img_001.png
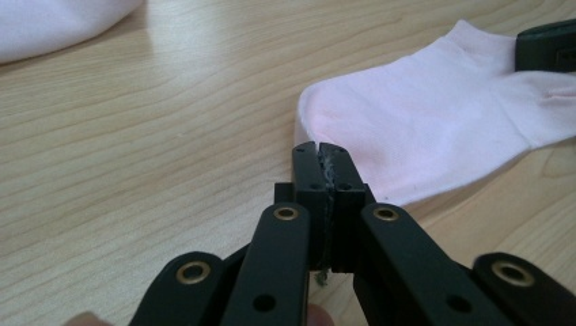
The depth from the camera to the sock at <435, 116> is 0.15 m.
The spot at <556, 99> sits 0.16 m from the camera.
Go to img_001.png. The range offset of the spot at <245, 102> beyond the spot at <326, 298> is 0.04 m.
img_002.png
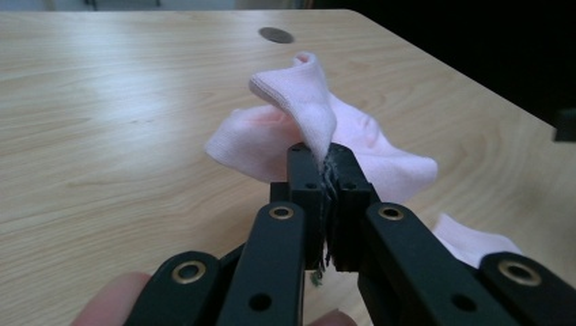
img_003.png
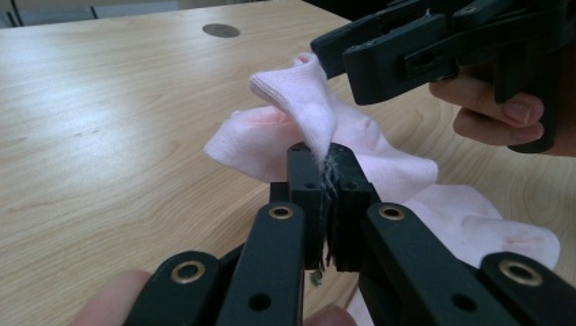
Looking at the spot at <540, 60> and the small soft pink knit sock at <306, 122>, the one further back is the spot at <540, 60>.
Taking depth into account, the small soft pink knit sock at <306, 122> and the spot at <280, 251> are 0.05 m apart.
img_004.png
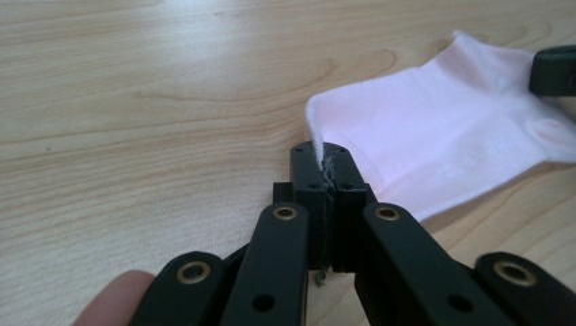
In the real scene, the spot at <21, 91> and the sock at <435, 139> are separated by 0.17 m, point to point.
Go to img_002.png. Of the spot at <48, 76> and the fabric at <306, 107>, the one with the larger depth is the spot at <48, 76>.
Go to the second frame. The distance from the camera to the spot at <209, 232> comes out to 0.17 m.
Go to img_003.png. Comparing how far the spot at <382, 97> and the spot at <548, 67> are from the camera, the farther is the spot at <548, 67>.
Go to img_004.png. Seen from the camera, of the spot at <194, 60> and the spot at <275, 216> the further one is the spot at <194, 60>.
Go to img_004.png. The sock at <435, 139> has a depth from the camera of 0.14 m.
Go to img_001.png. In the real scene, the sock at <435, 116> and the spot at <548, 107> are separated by 0.07 m, point to point.
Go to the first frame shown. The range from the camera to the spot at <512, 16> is 0.23 m.
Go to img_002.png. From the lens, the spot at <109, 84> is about 0.24 m away.
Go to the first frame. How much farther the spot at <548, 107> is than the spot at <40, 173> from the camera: 0.05 m.
